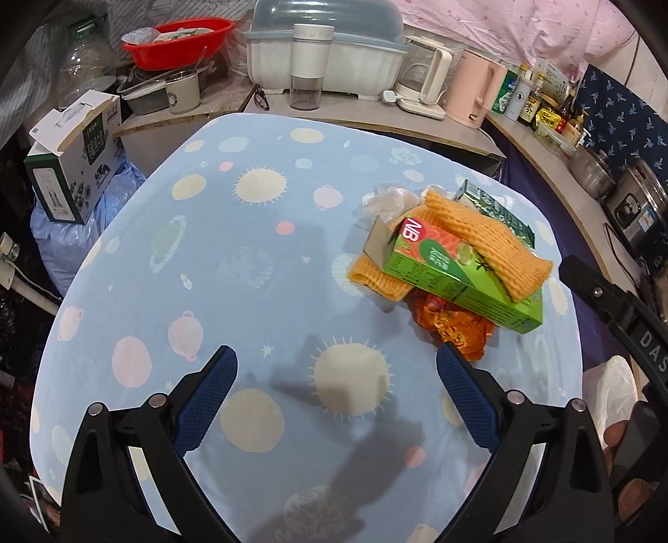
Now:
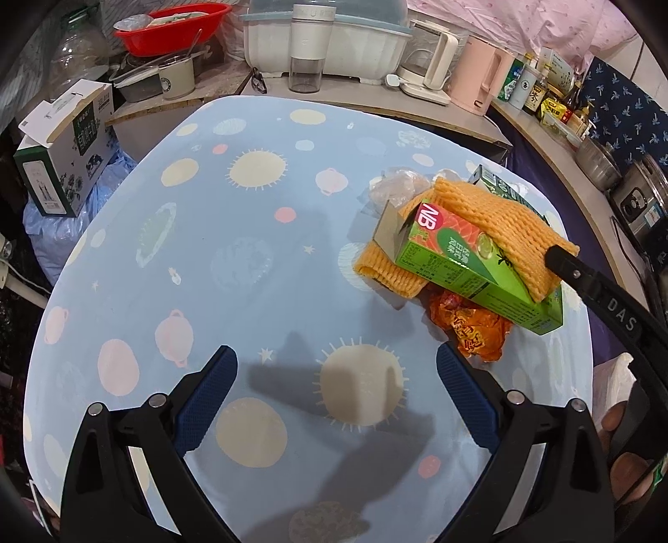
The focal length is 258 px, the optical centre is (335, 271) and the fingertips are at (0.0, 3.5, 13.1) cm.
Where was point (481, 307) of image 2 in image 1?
[463, 309]
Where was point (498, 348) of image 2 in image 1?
[480, 348]
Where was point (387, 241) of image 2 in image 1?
[376, 252]
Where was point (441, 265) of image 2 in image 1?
[424, 271]
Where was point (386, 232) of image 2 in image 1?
[376, 244]
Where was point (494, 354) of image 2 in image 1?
[476, 354]
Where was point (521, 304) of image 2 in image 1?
[500, 305]
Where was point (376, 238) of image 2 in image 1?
[366, 249]
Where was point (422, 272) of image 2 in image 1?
[407, 278]
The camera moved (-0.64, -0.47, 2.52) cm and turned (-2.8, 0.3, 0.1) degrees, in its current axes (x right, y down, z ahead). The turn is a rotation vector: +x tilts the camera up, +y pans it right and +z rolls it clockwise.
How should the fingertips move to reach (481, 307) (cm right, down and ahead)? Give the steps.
Same point in image 1: (463, 309)
Lens distortion: too large to triangulate
Depth by eye ≈ 17.2 cm
Right of the camera ≈ 11.2 cm
Down from the camera ≈ 2.7 cm
Offset = (right, down, depth) − fingertips = (11.2, 2.7, 17.2) − (0.0, 3.5, 13.1) = (11.2, -0.8, 4.1) cm
Between the fingers? no
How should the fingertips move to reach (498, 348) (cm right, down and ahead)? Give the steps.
Same point in image 1: (480, 348)
Lens distortion: too large to triangulate
Depth by eye ≈ 17.4 cm
Right of the camera ≈ 13.5 cm
Down from the camera ≈ 6.4 cm
Offset = (right, down, depth) − fingertips = (13.5, 6.4, 17.4) − (0.0, 3.5, 13.1) = (13.5, 2.9, 4.3) cm
Between the fingers? no
